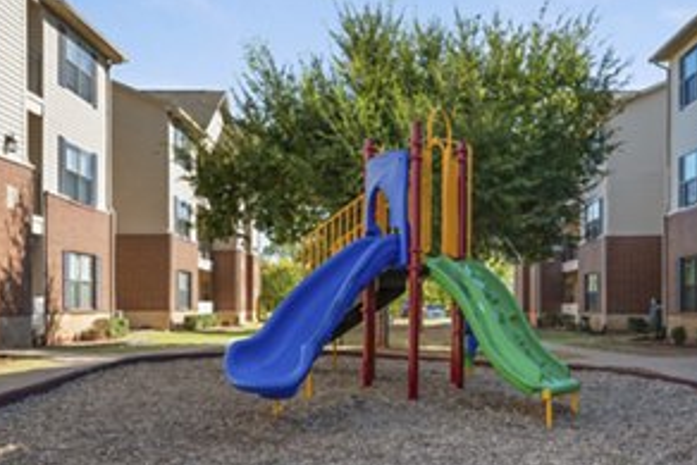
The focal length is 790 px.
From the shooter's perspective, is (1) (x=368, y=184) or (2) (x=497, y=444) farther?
(1) (x=368, y=184)

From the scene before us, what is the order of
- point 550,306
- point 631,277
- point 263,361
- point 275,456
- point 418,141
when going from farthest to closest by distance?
point 550,306 > point 631,277 > point 418,141 > point 263,361 > point 275,456

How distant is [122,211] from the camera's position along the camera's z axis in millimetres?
33390

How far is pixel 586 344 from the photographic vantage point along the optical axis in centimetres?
2386

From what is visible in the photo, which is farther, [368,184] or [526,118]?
[526,118]

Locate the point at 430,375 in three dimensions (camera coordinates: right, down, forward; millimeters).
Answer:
(1321, 2299, 12463)

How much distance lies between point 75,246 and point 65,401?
16393 mm

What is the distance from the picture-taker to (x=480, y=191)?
17.3 m

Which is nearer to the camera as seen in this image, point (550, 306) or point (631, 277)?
point (631, 277)

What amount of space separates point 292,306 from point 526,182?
9121 mm

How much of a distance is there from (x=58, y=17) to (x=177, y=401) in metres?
19.2

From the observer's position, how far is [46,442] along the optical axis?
24.3ft

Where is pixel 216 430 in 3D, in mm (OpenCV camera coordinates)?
(-1343, 2017, 7938)

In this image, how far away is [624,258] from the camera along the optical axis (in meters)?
32.7

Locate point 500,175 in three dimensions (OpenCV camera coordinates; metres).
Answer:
(3.32, -1.22, 17.35)

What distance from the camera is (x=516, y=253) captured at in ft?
64.7

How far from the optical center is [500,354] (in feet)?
27.7

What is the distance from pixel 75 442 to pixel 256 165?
14269mm

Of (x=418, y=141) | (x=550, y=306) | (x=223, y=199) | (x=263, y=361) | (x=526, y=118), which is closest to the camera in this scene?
(x=263, y=361)

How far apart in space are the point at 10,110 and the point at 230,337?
433 inches

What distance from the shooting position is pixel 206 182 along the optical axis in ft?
81.5

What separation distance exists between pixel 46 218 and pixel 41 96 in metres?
3.57

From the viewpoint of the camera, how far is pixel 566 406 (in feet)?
30.7
